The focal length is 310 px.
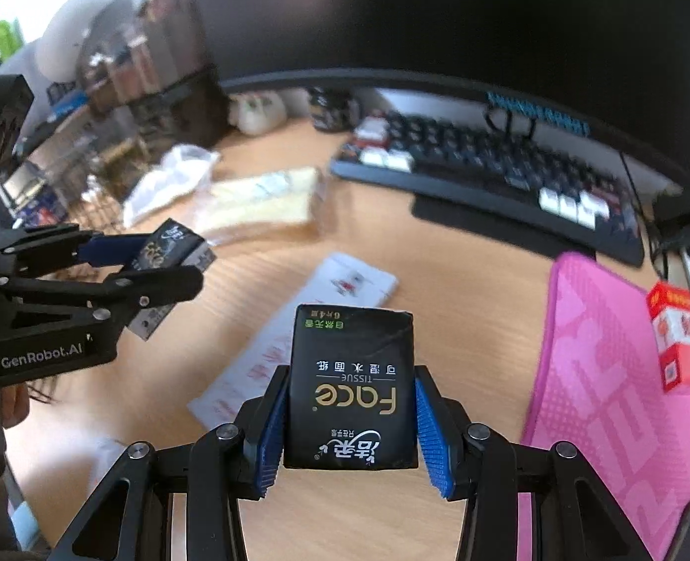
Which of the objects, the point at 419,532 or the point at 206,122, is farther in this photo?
the point at 206,122

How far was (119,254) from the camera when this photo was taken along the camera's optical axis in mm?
147

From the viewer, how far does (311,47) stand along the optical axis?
18.1 cm

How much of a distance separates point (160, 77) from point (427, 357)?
41.1 centimetres

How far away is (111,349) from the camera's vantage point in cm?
8.5

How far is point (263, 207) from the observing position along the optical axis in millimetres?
242

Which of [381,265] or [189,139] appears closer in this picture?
[381,265]

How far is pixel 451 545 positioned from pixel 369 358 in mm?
113

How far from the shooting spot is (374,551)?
4.20 inches

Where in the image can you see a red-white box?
(680, 343)

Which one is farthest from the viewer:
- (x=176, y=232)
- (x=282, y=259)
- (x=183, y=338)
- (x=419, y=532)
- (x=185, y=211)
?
(x=185, y=211)

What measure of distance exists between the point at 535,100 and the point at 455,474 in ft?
0.681

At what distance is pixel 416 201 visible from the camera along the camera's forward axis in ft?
0.831

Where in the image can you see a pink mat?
(623, 398)

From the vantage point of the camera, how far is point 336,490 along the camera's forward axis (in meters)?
0.130

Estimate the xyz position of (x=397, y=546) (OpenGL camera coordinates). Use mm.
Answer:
(26, -131, -107)

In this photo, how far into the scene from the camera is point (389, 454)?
0.091 meters

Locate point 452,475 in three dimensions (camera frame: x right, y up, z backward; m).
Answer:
(0.026, -0.048, -0.061)

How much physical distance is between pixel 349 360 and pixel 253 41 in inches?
10.03
